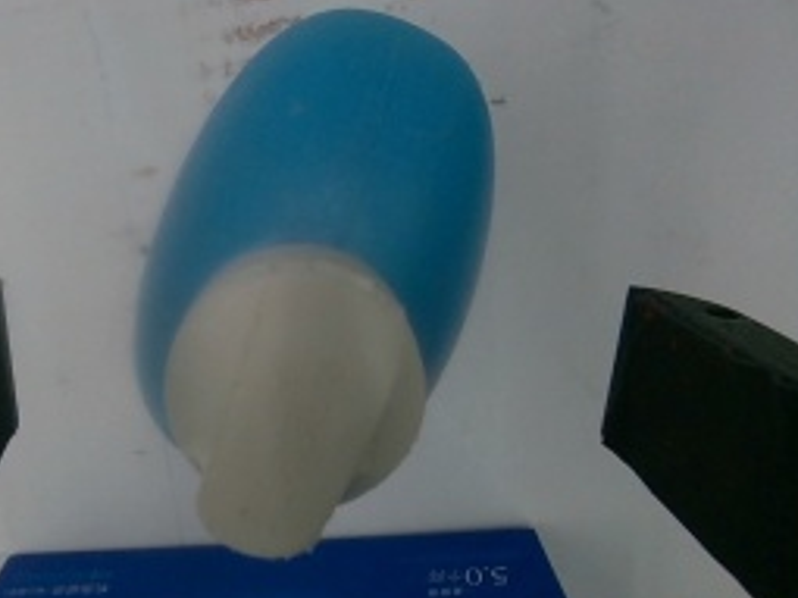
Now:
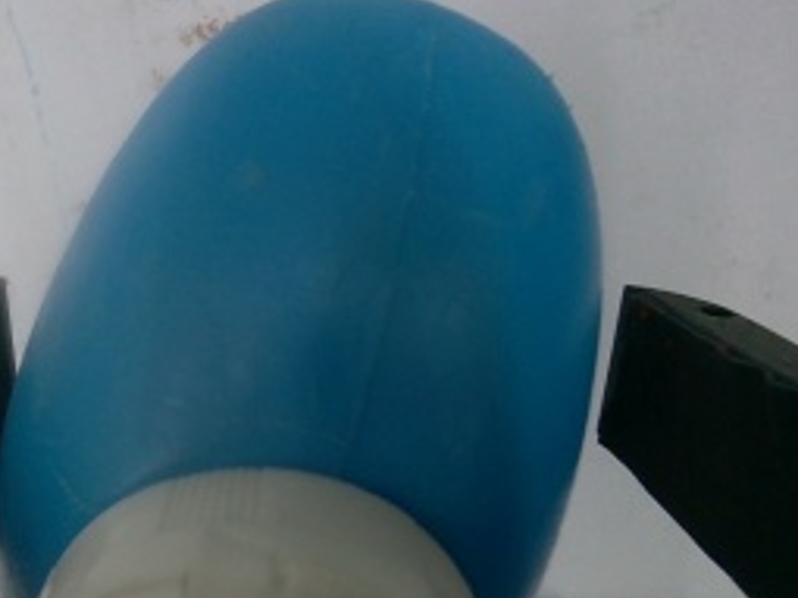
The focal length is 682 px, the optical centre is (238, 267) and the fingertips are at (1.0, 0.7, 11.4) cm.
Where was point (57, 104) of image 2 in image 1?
[122, 89]
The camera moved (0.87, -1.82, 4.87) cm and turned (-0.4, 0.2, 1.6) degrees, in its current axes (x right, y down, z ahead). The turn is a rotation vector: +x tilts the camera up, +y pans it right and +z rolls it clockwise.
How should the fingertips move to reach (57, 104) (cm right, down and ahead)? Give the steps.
Match in image 1: (122, 89)
Lens distortion: small
Corrected for the turn = (122, 89) rotated by (0.4, -0.2, -1.6) degrees = (114, 87)
Parallax in x = 114 - 57 = 57 px
Pixels from centre = 114 - 238 = -124 px
Depth = (focal length * move right - pixels from centre * move ahead) / parallax = (682 * 0.87 - (-124) * 4.87) / 57 = (593.34 - (-603.88)) / 57 = 1197.22 / 57 = 21.0 cm
Right of the camera = (x - centre x) * depth / focal length = (57 - 238) * 21.0 / 682 = -5.6 cm
Down from the camera = (y - centre y) * depth / focal length = (104 - 267) * 21.0 / 682 = -5.0 cm
Offset = (right, down, depth) - fingertips = (-5.6, -5.0, 21.0) - (1.0, 0.7, 11.4) = (-6.6, -5.7, 9.6) cm
Between the fingers? no
